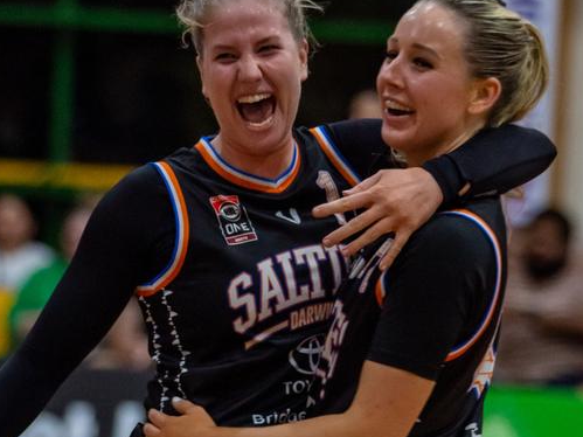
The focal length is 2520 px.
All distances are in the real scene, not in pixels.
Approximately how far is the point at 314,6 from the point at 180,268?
35.7 inches

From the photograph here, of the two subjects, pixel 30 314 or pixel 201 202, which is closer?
pixel 201 202

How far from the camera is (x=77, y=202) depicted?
17.0 m

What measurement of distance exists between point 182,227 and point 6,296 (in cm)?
932

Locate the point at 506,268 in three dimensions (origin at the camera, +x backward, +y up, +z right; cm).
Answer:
(-480, -9, 41)

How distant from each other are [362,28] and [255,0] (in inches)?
483

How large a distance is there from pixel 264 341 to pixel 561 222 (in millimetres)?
7669

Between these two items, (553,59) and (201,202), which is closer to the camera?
(201,202)

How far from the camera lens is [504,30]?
5.03 m

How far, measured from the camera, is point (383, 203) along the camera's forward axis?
15.7ft

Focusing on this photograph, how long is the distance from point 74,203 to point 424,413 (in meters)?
13.0

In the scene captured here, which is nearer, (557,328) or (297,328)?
(297,328)

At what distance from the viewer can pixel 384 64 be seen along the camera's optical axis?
5.23 metres

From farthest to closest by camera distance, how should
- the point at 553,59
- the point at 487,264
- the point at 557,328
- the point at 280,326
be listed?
1. the point at 553,59
2. the point at 557,328
3. the point at 280,326
4. the point at 487,264

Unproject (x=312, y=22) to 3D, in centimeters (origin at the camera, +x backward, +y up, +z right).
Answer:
(-1819, 141, 15)

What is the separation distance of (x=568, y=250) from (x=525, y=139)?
25.3 ft

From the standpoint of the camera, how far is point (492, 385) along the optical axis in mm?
12409

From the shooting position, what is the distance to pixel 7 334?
14053mm

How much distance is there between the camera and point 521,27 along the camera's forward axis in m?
5.11

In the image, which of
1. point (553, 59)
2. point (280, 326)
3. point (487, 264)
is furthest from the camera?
point (553, 59)

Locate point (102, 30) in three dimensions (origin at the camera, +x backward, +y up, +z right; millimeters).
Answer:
(-17998, 1339, -1351)

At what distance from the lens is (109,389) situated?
12.6 meters

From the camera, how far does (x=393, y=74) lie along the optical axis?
5.07m
